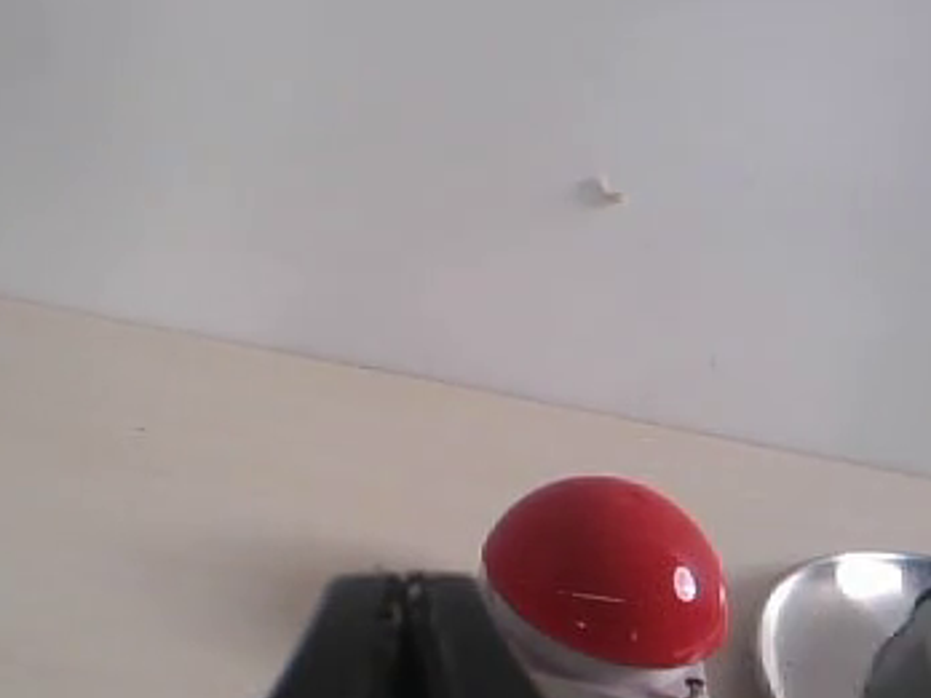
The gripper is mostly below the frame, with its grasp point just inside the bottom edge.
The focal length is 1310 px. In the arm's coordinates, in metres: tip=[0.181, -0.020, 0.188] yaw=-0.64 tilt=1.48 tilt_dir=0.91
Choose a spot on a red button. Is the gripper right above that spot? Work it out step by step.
Red button: at (605, 570)
Spot straight below the gripper: below the picture
Gap right in the picture ≈ 0.108 m
Gap up in the picture ≈ 0.270 m
Picture right, in the arm's axes = (cos(yaw), sin(yaw)) = (cos(-0.64), sin(-0.64)) = (0.802, -0.597)
Picture up, in the arm's axes = (-sin(yaw), cos(yaw)) = (0.597, 0.802)
Move = gap right * picture right + gap up * picture up = 0.108 * (0.802, -0.597) + 0.270 * (0.597, 0.802) = (0.248, 0.152) m
New position = tip + move = (0.181, -0.020) + (0.248, 0.152) = (0.429, 0.132) m
Distance to move = sqrt(0.248^2 + 0.152^2) = 0.291 m
Lined up (within 0.02 m)? 0.291 >= 0.02, so no
